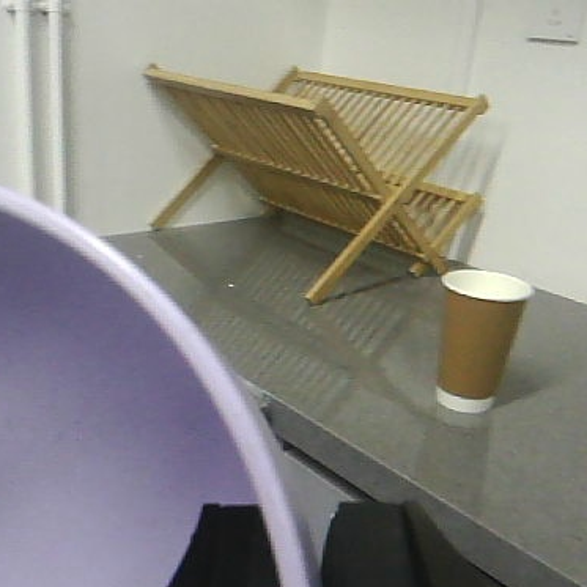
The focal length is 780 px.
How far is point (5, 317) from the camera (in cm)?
13.8
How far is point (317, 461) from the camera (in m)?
0.79
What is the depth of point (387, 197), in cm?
110.9
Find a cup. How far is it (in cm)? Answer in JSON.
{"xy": [487, 299], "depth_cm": 75.0}
